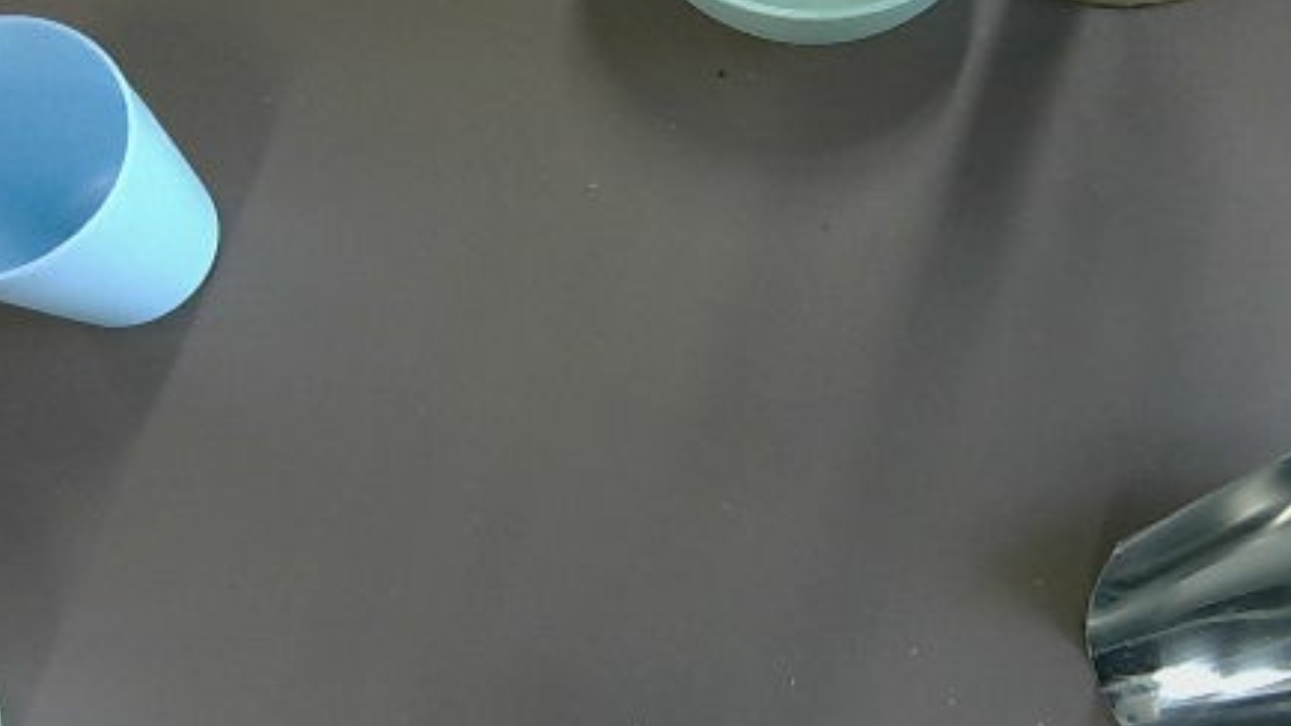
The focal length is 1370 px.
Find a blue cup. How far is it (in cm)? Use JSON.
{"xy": [46, 194], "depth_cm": 43.5}
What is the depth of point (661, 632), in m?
0.416
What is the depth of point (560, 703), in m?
0.410
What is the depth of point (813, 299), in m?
0.447
